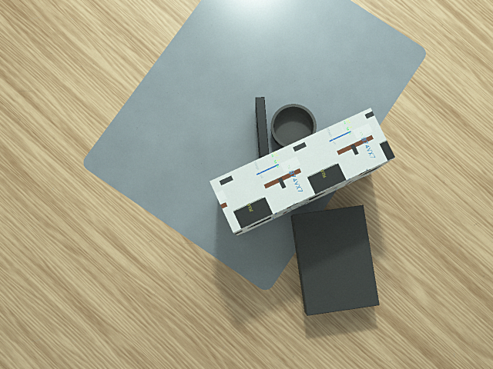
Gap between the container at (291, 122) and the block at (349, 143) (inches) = 0.2 inches
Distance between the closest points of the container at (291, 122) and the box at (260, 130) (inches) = 0.2 inches
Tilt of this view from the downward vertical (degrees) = 7 degrees
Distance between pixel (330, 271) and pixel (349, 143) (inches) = 6.0 inches
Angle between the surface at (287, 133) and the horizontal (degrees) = 0 degrees
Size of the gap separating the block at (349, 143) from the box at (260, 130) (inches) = 0.3 inches
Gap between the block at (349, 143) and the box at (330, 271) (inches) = 0.2 inches
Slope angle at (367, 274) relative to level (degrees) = 0 degrees
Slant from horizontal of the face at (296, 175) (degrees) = 0 degrees
